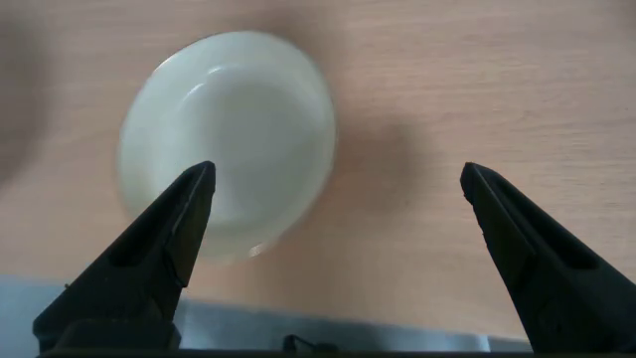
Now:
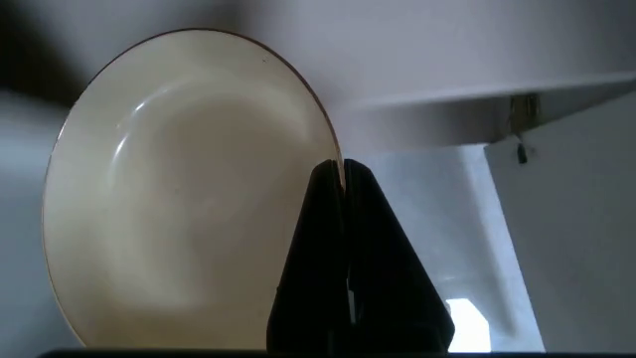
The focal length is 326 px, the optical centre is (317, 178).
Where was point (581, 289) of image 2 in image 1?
out of view
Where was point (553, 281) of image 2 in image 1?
out of view
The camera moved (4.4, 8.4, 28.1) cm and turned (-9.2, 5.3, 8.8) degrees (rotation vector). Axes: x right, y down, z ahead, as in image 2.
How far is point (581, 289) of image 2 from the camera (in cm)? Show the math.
Same point in image 1: out of view, so can't triangulate
Depth by eye ≈ 34.3 cm
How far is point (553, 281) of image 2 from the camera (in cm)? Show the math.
Same point in image 1: out of view, so can't triangulate
Depth by eye ≈ 39.7 cm
